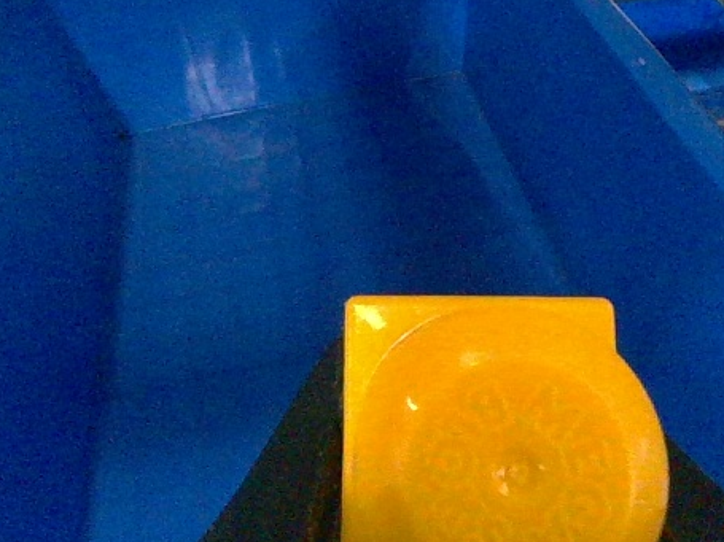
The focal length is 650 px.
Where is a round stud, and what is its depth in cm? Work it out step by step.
Location: (503, 453)
Endpoints: (342, 441), (665, 441)
Span in the image = 665 - 342 = 323 px
Physical span ~ 3.3 cm
Distance from the camera = focal length * physical span / span in the image = 650 * 3.3 / 323 = 6.6 cm
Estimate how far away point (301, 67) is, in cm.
54.2
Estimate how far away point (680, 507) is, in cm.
6.4
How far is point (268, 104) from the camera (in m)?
0.561
